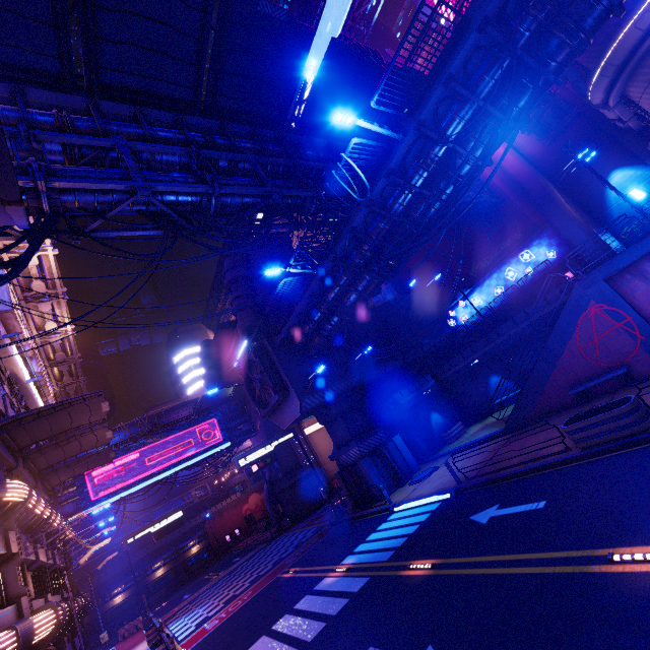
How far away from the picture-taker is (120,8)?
415 inches

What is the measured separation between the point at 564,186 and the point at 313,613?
3550 cm

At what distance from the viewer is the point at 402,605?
8.78 metres

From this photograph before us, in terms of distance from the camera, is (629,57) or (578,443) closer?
(578,443)

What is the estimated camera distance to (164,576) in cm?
4647

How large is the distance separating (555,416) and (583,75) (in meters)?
24.3

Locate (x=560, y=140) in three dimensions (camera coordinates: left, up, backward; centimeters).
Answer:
(-2106, 1651, -2911)

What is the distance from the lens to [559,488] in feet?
32.0

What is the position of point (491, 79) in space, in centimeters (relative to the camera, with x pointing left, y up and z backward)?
(-550, 812, -1076)

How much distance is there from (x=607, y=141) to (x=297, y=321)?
97.6 feet

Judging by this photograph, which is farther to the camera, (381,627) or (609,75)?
(609,75)

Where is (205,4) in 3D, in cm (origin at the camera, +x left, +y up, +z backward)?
(423, 1135, -1151)

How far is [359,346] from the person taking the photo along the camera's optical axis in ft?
90.7

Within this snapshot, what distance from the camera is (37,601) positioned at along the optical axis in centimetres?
1366

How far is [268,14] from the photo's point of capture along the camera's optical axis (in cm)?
1268

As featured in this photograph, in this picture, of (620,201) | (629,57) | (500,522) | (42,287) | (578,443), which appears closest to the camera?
(500,522)

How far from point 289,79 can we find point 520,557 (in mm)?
19661

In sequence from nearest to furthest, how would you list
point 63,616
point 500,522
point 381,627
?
1. point 381,627
2. point 500,522
3. point 63,616

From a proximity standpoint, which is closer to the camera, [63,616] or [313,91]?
[63,616]

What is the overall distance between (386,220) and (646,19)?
596 inches

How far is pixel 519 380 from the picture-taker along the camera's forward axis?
77.9 ft

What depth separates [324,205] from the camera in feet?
44.0

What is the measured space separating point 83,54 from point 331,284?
13034 mm
